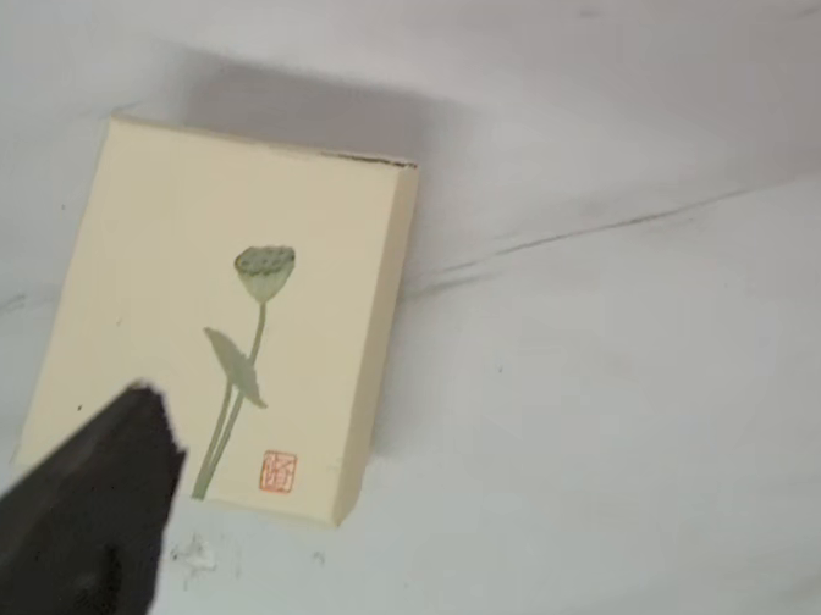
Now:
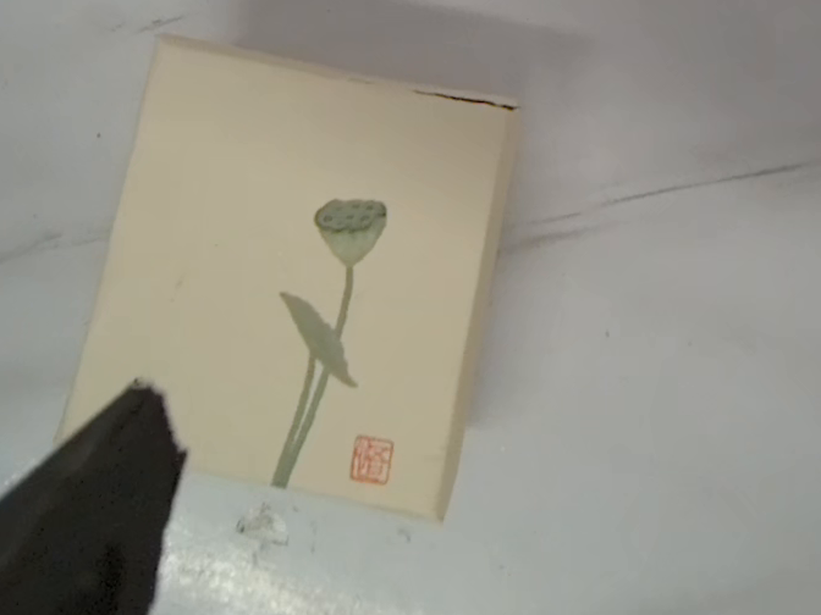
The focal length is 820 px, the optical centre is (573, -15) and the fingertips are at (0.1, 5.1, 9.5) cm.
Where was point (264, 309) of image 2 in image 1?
[190, 343]
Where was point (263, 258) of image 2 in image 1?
[190, 299]
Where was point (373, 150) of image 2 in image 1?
[284, 204]
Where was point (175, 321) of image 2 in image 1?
[114, 358]
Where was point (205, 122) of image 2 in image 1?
[147, 188]
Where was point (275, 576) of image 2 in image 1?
[203, 598]
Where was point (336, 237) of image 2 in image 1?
[252, 278]
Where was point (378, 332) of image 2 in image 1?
[286, 361]
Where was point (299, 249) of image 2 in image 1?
[220, 290]
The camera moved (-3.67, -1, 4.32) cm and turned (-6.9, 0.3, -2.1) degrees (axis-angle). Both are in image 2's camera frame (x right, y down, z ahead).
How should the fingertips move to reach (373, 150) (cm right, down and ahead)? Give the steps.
Match in image 1: (284, 204)
Lens distortion: small
Corrected for the turn = (284, 204) rotated by (6.9, -0.3, 2.1) degrees = (280, 91)
Parallax in x = 280 - 373 = -93 px
Pixels from centre = 280 - 573 = -293 px
Depth = (focal length * move right - pixels from centre * move ahead) / parallax = (820 * (-3.67) - (-293) * 4.32) / (-93) = (-3009.4 - (-1265.76)) / (-93) = -1743.64 / (-93) = 18.7 cm
Right of the camera ≈ -4.6 cm
Down from the camera ≈ 3.5 cm
From the fingertips = (right, down, depth) - fingertips = (-4.6, 3.5, 18.7) - (0.1, 5.1, 9.5) = (-4.7, -1.6, 9.2) cm
If I closed now, would that point be between the fingertips? no
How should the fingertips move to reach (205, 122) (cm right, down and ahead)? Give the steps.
Match in image 1: (147, 188)
Lens distortion: small
Corrected for the turn = (147, 188) rotated by (6.9, -0.3, 2.1) degrees = (145, 71)
Parallax in x = 145 - 205 = -60 px
Pixels from centre = 145 - 573 = -428 px
Depth = (focal length * move right - pixels from centre * move ahead) / parallax = (820 * (-3.67) - (-428) * 4.32) / (-60) = (-3009.4 - (-1848.96)) / (-60) = -1160.44 / (-60) = 19.3 cm
Right of the camera ≈ -8.6 cm
Down from the camera ≈ 3.0 cm
From the fingertips = (right, down, depth) - fingertips = (-8.6, 3.0, 19.3) - (0.1, 5.1, 9.5) = (-8.7, -2.1, 9.8) cm
If I closed now, would that point be between the fingertips? no
